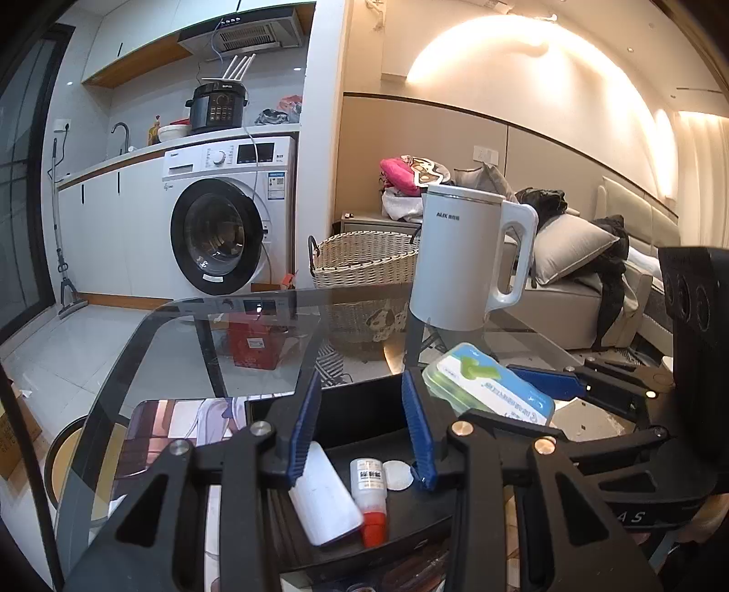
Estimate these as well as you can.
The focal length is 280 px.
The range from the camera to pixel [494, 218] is 37.0 centimetres.
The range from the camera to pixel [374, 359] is 36.7 centimetres.
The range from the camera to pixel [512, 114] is 133.4 centimetres.
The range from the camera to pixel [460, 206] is 36.8 centimetres.
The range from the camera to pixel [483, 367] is 15.4 centimetres.
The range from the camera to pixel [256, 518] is 4.5 centimetres.
